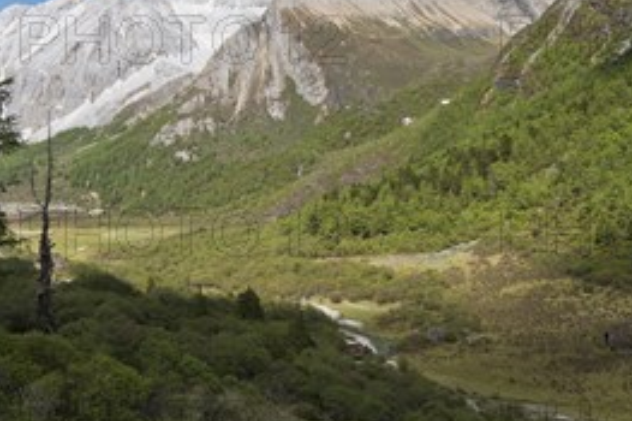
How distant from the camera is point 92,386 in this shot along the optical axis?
56.8 feet

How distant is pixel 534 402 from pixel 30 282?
3305 centimetres

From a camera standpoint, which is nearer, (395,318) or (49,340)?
(49,340)

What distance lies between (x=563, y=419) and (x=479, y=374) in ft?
38.3

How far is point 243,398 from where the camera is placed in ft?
80.1

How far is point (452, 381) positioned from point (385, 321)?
65.2ft

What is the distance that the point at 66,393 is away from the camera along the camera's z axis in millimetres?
17006

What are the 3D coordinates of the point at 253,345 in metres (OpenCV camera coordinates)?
(-3.13, 6.33, 36.77)

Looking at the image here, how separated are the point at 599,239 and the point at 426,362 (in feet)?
104

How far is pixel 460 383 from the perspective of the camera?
179 feet

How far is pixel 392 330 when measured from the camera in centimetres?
7186

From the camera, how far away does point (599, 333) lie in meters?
63.1

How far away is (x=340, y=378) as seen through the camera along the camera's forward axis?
36.4m

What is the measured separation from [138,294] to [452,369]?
25844 mm

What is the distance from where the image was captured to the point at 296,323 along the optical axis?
46578mm

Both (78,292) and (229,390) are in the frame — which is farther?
(78,292)

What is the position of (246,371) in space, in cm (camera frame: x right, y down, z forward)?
(-323, 704, 3423)

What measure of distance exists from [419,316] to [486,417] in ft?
113

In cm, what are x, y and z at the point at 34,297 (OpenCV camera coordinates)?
(-1194, 360, 3117)

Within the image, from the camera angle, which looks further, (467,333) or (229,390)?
(467,333)

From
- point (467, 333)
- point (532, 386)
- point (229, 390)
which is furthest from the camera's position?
point (467, 333)

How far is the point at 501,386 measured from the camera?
55.1 metres

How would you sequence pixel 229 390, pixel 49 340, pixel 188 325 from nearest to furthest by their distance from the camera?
pixel 49 340 → pixel 229 390 → pixel 188 325
